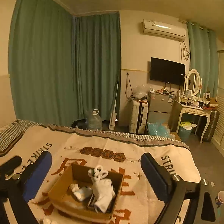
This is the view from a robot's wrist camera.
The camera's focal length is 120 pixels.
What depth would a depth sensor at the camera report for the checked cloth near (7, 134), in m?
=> 0.64
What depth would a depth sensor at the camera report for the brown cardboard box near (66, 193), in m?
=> 0.37
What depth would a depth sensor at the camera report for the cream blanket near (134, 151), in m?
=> 0.66
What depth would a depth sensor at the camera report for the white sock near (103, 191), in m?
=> 0.32
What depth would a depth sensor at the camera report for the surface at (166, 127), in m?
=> 1.68
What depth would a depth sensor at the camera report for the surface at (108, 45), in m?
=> 2.05
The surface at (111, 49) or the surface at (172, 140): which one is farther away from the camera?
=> surface at (111, 49)
